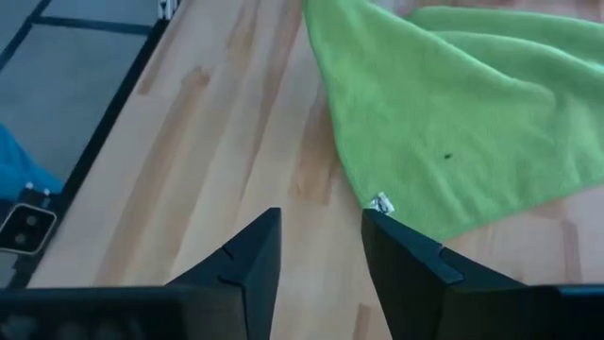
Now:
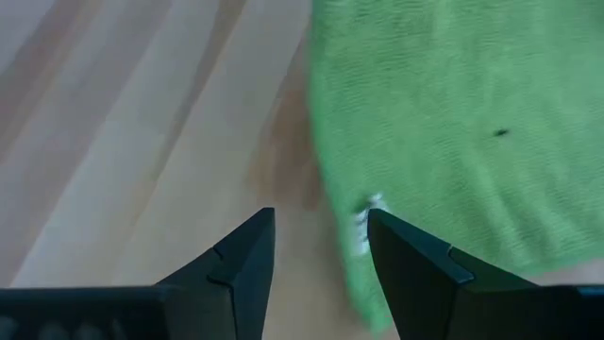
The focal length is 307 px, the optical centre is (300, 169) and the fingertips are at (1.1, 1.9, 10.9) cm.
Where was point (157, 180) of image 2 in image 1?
[244, 196]
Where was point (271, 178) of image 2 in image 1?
[302, 186]
